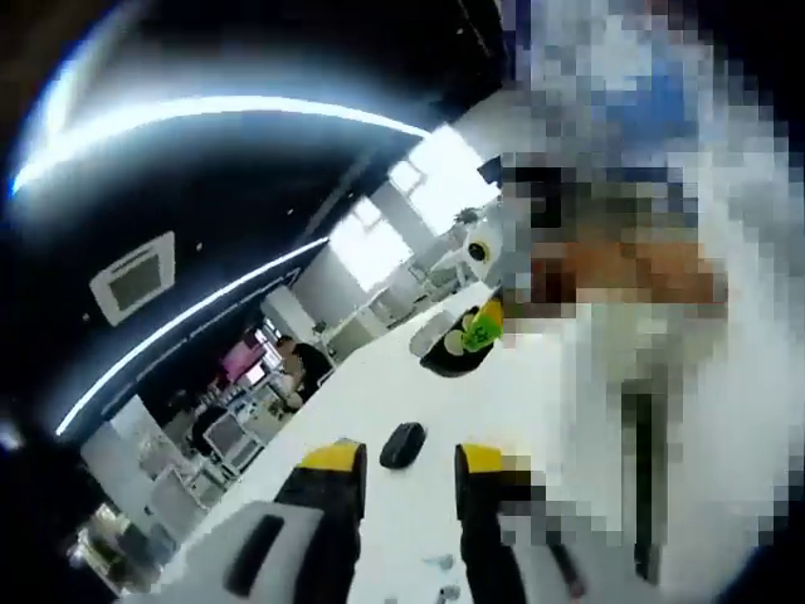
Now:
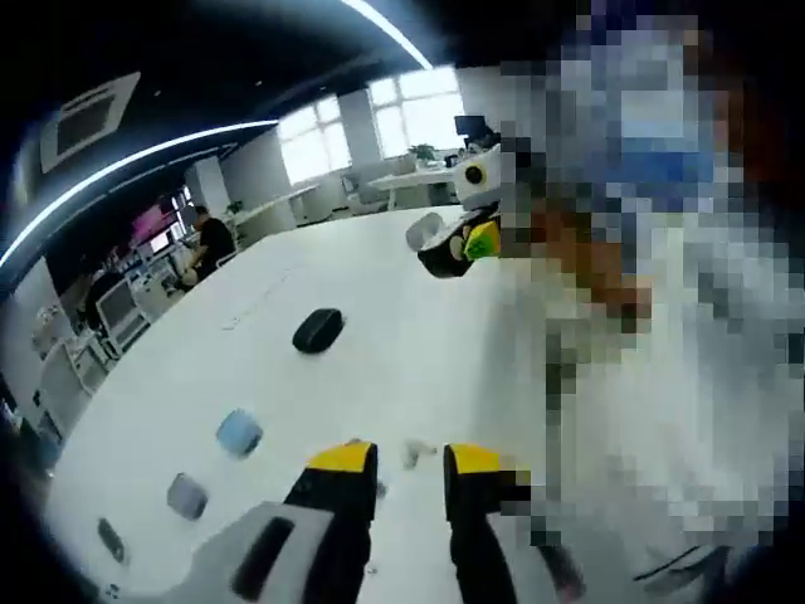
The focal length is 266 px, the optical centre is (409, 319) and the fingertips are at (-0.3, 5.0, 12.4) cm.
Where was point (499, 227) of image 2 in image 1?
[504, 300]
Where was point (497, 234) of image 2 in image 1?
[500, 312]
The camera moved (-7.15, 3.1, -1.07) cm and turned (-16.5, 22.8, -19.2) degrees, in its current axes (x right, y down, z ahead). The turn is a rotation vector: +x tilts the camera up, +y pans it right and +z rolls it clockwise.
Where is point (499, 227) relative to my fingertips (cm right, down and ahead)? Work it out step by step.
In image 1: (504, 300)
Lens distortion: small
With the camera's turn undone = (504, 300) rotated by (16.5, -22.8, 19.2) degrees = (411, 239)
Shift in x = 411 - 499 = -88 px
Pixels from centre = 411 - 409 = 2 px
Depth = (focal length * move right - pixels from centre * move ahead) / shift = (266 * (-7.15) - 2 * (-1.07)) / (-88) = (-1901.9 - (-2.14)) / (-88) = -1899.76 / (-88) = 21.6 cm
Right of the camera ~ 8.1 cm
Down from the camera ~ -8.2 cm
Offset = (right, down, depth) - fingertips = (8.1, -8.2, 21.6) - (-0.3, 5.0, 12.4) = (8.4, -13.2, 9.2) cm
Between the fingers? no
